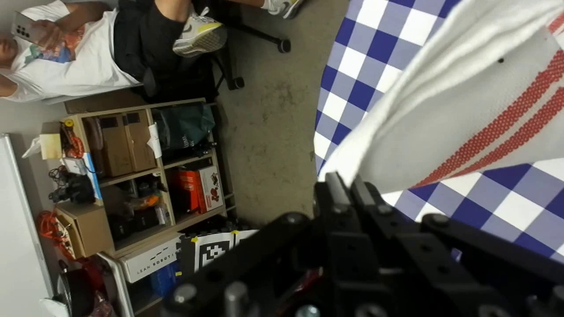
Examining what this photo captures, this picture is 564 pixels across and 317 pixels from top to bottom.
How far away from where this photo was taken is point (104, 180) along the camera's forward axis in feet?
5.244

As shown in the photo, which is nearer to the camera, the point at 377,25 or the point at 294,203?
the point at 377,25

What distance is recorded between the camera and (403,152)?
17.7cm

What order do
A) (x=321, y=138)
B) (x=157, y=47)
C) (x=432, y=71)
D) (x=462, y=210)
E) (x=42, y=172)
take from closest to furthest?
(x=432, y=71), (x=462, y=210), (x=321, y=138), (x=157, y=47), (x=42, y=172)

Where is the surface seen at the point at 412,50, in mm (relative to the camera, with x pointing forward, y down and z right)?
(501, -167, 203)

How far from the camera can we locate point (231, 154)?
2137 millimetres

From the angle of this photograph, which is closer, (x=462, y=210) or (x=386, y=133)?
(x=386, y=133)

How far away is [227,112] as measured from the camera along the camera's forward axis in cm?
206.3

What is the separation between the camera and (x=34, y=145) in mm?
1603

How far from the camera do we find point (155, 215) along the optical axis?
1.919m

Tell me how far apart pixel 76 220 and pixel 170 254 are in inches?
20.32

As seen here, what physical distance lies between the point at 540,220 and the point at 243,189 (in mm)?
1807

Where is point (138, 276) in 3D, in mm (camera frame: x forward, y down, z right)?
(1619, 592, -719)

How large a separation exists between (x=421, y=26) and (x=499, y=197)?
0.912ft

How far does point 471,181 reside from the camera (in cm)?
49.3

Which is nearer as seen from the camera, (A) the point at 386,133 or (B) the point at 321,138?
(A) the point at 386,133

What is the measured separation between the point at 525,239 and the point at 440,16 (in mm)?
341

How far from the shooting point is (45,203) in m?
1.717

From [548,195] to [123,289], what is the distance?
5.763 ft

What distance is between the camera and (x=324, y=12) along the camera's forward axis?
1.403 m

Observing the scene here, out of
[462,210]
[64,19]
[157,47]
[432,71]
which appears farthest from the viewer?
[64,19]

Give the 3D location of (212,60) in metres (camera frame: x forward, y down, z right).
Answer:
(1.989, -0.607, -0.429)

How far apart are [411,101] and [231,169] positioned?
2.064 metres
